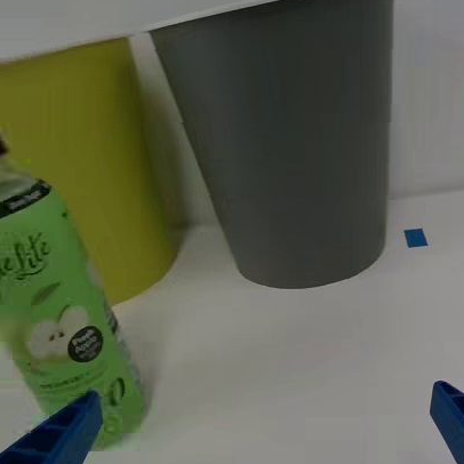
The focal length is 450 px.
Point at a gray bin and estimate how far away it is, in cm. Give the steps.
Position in the image: (288, 132)
Edge pixels: (269, 0), (332, 282)
Size in pixels = √((332 - 269)² + (282 - 0)²) = 289 px
Real size ≈ 23.0 cm
Distance = focal length × real size / size in pixels = 450 × 23.0 / 289 = 35.8 cm
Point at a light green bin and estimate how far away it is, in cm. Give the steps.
Position in the image: (78, 165)
Edge pixels: (53, 52), (125, 299)
Size in pixels = √((125 - 53)² + (299 - 52)²) = 257 px
Real size ≈ 22.7 cm
Distance = focal length × real size / size in pixels = 450 × 22.7 / 257 = 39.7 cm
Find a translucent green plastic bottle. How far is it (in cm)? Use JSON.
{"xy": [69, 320], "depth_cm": 24.4}
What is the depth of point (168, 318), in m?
0.412
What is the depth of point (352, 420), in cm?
27.5
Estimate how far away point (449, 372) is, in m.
0.295
